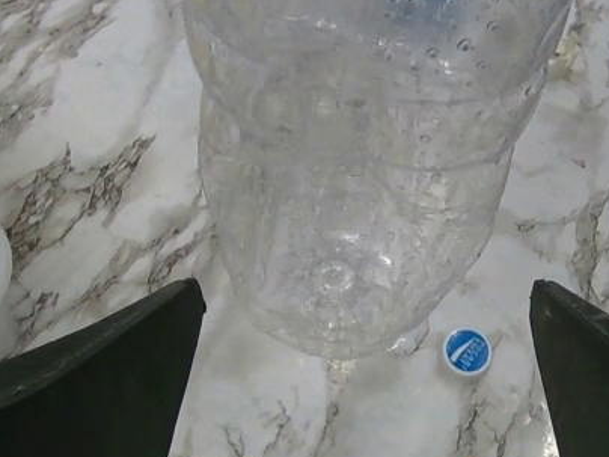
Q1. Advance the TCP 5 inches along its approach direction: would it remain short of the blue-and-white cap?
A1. No.

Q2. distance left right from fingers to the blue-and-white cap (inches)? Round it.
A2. The side-to-side move that centers the gripper on the blue-and-white cap is 2 inches to the right.

